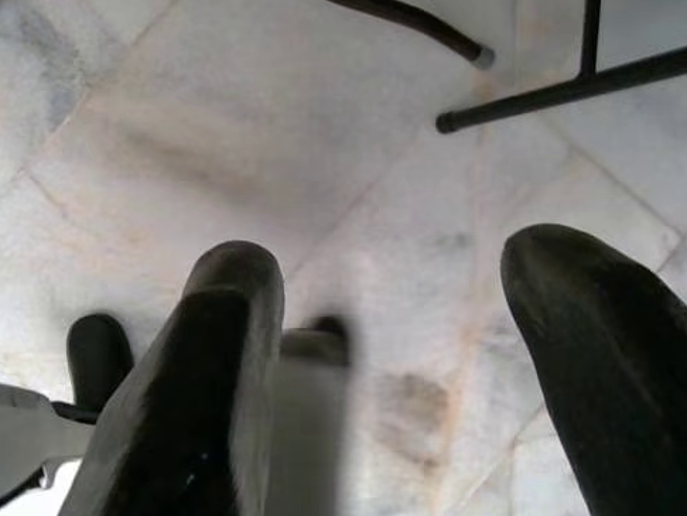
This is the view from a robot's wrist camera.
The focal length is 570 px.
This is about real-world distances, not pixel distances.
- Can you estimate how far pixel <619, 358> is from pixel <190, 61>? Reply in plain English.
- Approximately 0.681 metres.
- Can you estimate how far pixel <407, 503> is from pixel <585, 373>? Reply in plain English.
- Approximately 0.645 metres.
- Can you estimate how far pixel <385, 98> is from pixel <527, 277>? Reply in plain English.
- Approximately 0.602 metres.
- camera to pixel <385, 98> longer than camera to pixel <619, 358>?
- Yes
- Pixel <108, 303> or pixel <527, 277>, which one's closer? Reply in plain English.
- The nearer one is pixel <527, 277>.
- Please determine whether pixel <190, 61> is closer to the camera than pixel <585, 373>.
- No
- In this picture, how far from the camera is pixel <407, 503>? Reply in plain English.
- About 0.662 metres from the camera.
